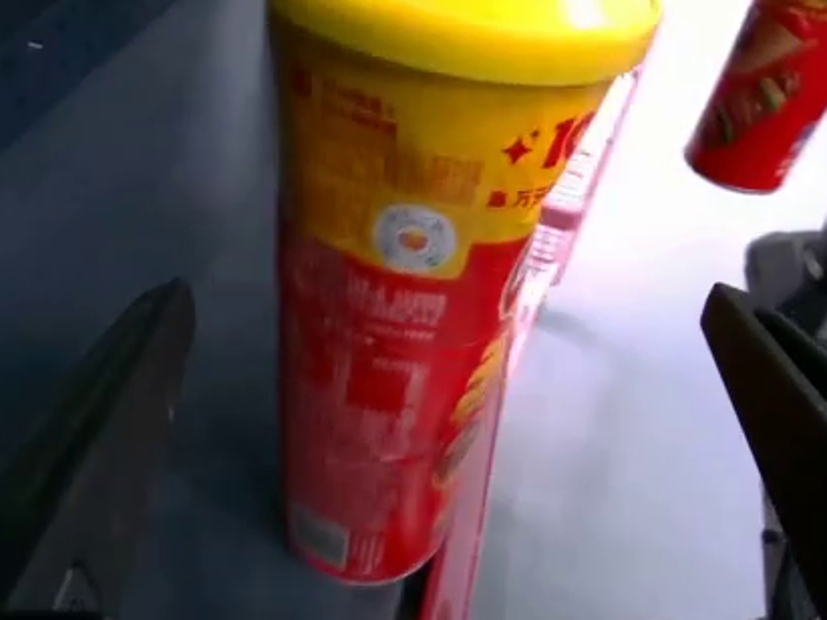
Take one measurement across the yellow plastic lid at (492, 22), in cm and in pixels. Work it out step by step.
Physical span ≈ 6.2 cm
Endpoints: (290, 22), (656, 22)
Span in the image = 656 - 290 = 366 px
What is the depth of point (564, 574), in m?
1.22
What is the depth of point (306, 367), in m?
0.17
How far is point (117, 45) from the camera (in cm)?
49.3
